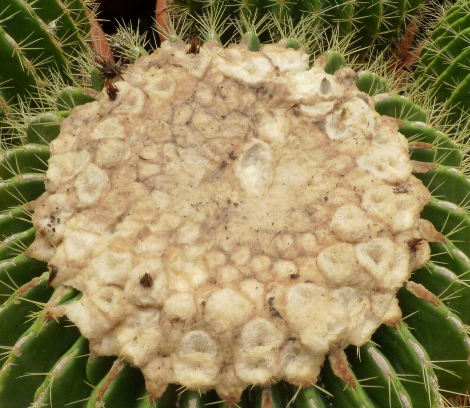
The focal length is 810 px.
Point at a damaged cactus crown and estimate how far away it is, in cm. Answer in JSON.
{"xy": [231, 219], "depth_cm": 52.4}
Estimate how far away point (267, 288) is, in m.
0.504
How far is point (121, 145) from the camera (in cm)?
54.3
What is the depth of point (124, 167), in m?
0.539
